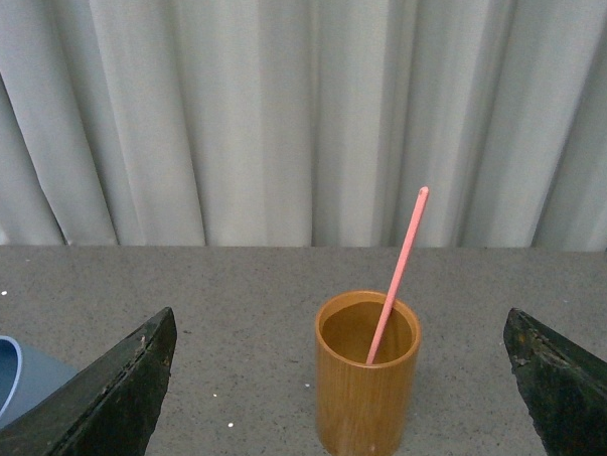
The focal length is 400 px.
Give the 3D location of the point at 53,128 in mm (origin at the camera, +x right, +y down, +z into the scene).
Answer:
(-336, -134, 531)

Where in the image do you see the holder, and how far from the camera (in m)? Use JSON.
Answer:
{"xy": [367, 395], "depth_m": 0.289}

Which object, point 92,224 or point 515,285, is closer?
point 515,285

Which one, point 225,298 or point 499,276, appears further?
point 499,276

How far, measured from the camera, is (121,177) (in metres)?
0.596

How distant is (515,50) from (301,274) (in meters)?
0.415

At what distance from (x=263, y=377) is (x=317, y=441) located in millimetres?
87

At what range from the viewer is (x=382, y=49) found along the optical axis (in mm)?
495

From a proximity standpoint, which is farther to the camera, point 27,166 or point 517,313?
point 27,166

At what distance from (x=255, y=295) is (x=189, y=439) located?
0.672 feet

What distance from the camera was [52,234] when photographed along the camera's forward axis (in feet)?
2.080

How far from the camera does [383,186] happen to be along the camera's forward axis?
602 mm

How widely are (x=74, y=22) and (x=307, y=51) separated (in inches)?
11.66

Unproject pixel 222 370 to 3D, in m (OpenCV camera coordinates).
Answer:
(-0.086, 0.153, 0.425)

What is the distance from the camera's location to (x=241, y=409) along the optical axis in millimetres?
387

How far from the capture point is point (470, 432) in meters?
0.368

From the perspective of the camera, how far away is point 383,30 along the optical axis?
0.484 meters

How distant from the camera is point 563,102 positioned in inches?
20.60
